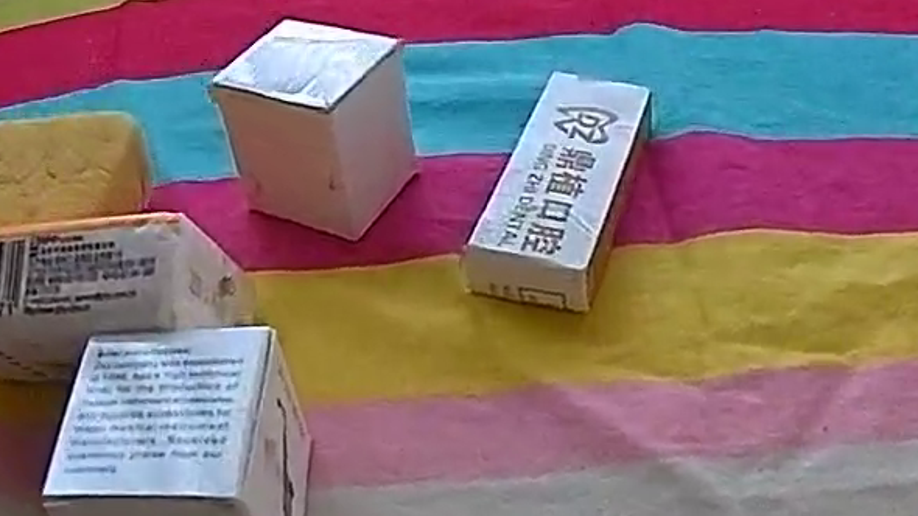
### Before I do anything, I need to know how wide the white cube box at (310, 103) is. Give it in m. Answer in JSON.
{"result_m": 0.048}

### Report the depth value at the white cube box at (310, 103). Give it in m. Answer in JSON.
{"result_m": 0.220}

